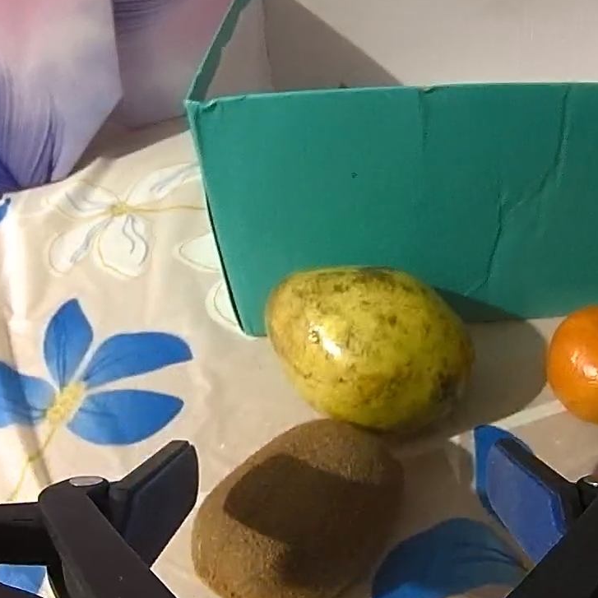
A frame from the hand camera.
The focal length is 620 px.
- Is the left half of the image free of the part of the teal box @ (523, 134)? Format: JSON
- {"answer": "yes"}
- Would cropping away the left half of this picture keep the part of the flowered cloth @ (20, 341) in view? Format: JSON
- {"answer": "no"}
